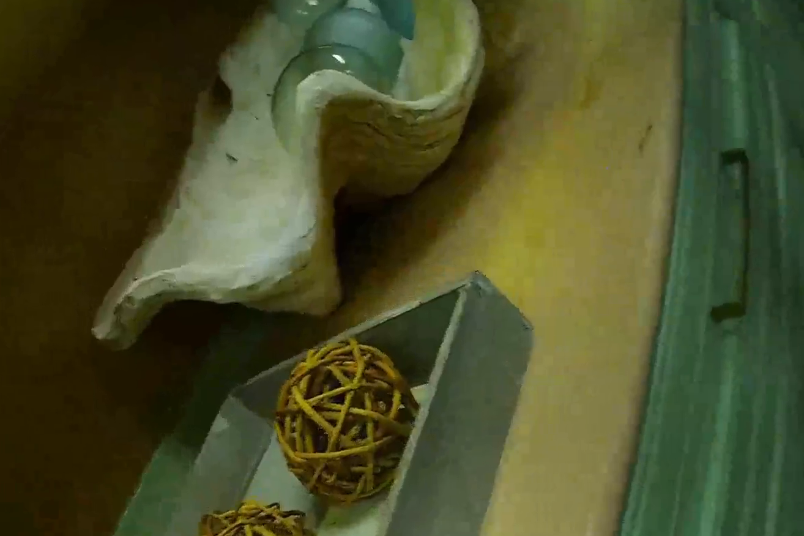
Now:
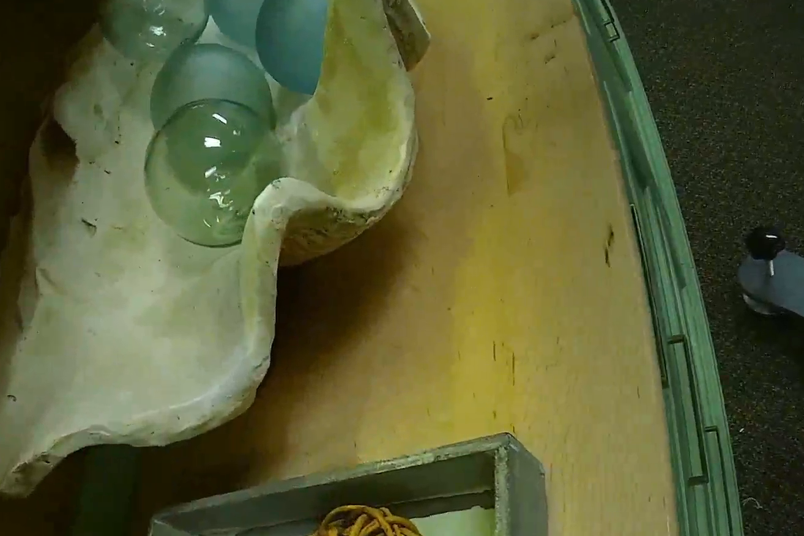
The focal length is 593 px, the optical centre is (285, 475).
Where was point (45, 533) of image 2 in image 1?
[156, 411]
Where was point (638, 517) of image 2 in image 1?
[600, 362]
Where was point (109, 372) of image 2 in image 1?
[211, 263]
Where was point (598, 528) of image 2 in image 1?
[563, 376]
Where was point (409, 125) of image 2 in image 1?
[473, 44]
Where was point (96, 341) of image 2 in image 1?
[213, 244]
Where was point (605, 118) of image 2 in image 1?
[673, 39]
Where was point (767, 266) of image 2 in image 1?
out of view
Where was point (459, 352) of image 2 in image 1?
[501, 246]
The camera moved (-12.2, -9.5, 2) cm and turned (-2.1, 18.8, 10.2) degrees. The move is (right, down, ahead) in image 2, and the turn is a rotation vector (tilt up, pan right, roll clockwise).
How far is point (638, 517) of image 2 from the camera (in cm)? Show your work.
In image 1: (600, 362)
Lens distortion: too large to triangulate
Estimated depth: about 26.1 cm
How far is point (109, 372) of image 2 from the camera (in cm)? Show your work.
In image 1: (211, 263)
Lens distortion: small
Without the rotation = (211, 263) rotated by (2.1, -18.8, -10.2) degrees = (-51, 249)
Disparity in x = -51 - 109 = -160 px
Pixels from centre = -51 - 285 = -336 px
Depth = (focal length * move right - pixels from centre * move ahead) / disparity = (593 * (-12.2) - (-336) * 2) / (-160) = (-7234.6 - (-672)) / (-160) = -6562.6 / (-160) = 41.0 cm
